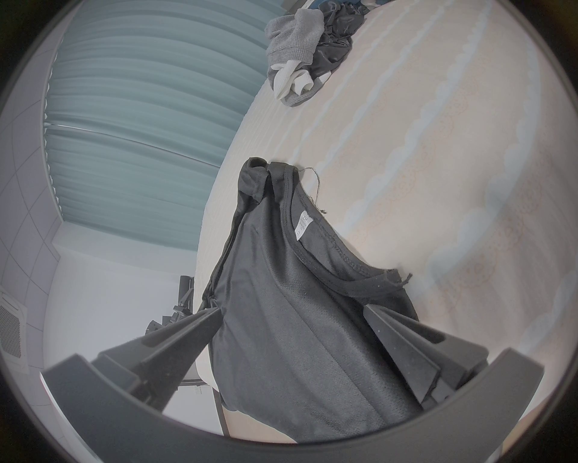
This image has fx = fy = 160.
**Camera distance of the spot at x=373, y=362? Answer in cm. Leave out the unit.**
7.1

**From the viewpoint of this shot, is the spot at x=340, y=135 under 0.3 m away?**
Yes

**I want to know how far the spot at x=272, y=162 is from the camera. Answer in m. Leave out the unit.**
0.202

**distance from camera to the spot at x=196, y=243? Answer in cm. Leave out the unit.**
234.1

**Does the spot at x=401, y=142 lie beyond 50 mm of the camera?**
Yes

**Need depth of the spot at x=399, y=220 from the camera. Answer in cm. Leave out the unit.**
9.7

